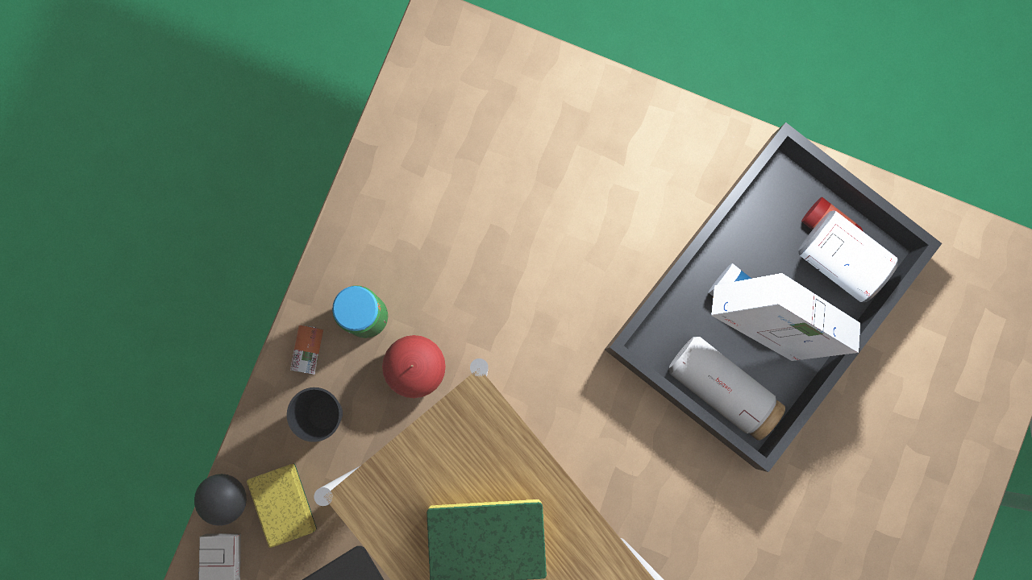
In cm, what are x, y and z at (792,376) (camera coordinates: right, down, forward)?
(37.5, 11.8, 167.4)

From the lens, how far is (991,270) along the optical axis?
5.569 feet

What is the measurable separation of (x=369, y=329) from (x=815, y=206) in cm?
61.9

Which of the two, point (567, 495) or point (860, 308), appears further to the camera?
point (860, 308)

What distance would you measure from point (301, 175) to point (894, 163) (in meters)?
1.244

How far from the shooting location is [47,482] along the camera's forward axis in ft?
8.185

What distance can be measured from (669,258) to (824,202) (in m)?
0.220

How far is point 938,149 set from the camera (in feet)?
8.544

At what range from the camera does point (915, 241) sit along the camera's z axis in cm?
164.4

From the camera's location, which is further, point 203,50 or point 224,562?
point 203,50

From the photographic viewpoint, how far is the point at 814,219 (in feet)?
5.431

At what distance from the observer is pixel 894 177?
1705 mm

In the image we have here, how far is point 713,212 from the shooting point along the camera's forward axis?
1.663 meters

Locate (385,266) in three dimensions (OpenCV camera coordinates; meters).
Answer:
(-0.177, -0.032, 1.676)

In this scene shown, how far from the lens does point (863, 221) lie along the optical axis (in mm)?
1696

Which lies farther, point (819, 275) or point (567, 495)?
point (819, 275)

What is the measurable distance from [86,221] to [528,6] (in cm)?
102.3
